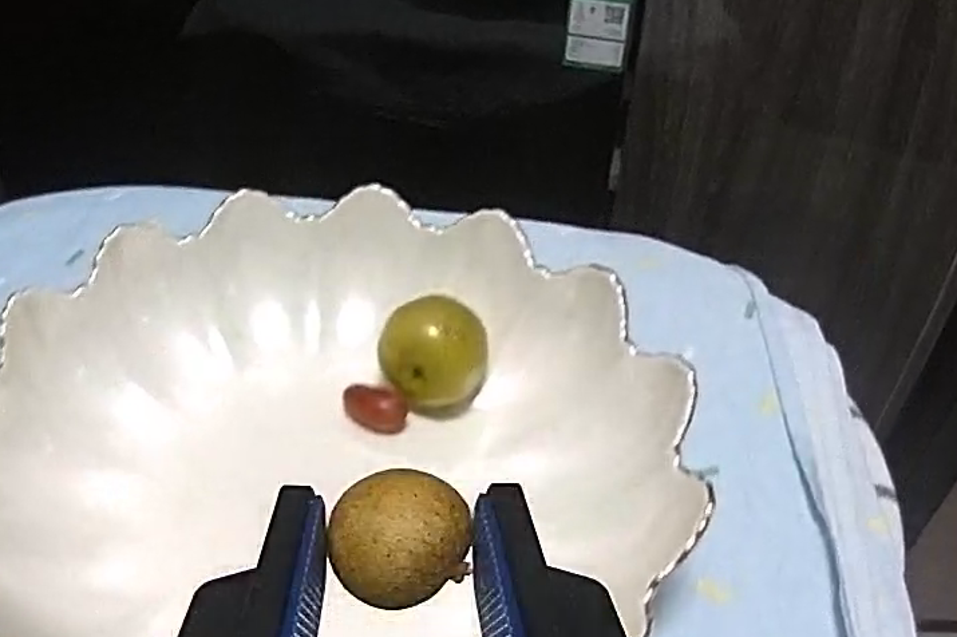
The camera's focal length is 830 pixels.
How broad is the green fruit near column 434, row 345? Tell me briefly.

About 0.047 meters, judging by the image.

The green fruit near column 434, row 345 from the bowl near column 121, row 454, distance? Tell me briefly.

I'd say 0.144 meters.

